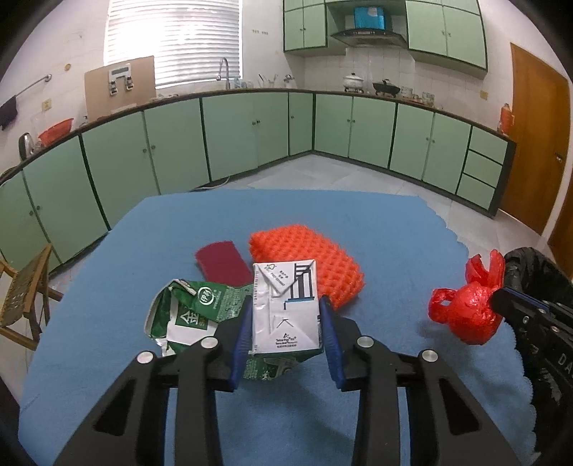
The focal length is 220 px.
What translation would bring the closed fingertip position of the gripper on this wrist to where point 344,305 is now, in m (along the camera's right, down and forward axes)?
(0.053, 0.022, 0.060)

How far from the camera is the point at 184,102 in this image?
43.78 inches

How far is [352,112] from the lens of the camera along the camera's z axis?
1.80 m

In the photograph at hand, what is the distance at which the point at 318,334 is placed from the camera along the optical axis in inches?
4.04

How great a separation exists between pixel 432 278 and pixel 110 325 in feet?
1.16

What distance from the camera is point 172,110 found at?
1082mm

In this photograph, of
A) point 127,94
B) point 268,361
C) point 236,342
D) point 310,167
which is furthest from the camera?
point 310,167

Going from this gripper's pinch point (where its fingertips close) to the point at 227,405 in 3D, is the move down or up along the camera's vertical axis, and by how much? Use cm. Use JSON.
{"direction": "down", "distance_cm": 7.8}

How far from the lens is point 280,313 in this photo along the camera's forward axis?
10.9cm

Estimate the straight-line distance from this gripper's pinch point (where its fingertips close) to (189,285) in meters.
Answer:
0.07

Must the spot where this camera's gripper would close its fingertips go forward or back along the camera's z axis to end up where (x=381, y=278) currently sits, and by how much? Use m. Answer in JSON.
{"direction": "forward", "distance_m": 0.085}

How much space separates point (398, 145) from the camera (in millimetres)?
1685

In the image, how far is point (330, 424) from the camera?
0.11 meters

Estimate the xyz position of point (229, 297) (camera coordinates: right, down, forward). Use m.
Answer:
(-0.041, 0.038, 0.150)

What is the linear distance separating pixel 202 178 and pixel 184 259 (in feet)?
4.80

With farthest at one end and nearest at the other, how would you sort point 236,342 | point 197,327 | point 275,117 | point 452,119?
point 275,117, point 452,119, point 197,327, point 236,342

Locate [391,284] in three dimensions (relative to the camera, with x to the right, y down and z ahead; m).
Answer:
(0.110, 0.042, 0.209)

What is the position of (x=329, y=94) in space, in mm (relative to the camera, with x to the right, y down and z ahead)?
(439, -1540, 1843)

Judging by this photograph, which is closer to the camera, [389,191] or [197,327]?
[197,327]

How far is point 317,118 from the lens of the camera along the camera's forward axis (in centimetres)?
209.7

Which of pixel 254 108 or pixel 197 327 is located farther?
pixel 254 108

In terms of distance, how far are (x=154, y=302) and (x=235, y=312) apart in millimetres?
61

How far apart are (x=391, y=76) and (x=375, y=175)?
4.106 ft

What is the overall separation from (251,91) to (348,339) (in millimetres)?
1872

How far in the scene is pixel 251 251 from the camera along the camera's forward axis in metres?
0.22

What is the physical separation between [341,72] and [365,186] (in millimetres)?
1657

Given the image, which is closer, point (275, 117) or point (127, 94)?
point (127, 94)
